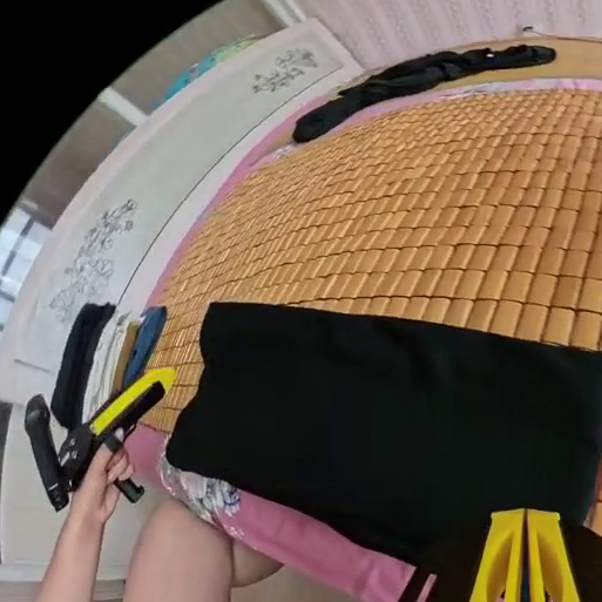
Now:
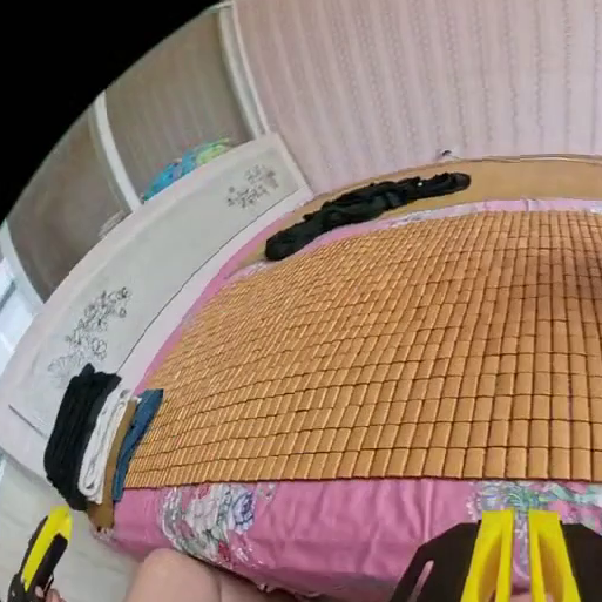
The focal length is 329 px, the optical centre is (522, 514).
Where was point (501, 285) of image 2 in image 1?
[590, 188]
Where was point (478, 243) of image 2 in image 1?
[560, 125]
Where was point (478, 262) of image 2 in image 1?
[558, 149]
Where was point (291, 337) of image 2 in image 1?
[296, 243]
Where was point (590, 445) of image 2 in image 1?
out of view
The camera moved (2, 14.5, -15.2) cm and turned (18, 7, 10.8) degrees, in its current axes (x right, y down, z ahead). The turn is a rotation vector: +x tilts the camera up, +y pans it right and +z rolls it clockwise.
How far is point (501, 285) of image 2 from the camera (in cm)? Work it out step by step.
Match in image 1: (590, 188)
Lens distortion: too large to triangulate
Depth by eye: about 55.6 cm
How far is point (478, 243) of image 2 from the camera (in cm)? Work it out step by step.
Match in image 1: (560, 125)
Lens distortion: too large to triangulate
Depth by eye: about 64.3 cm
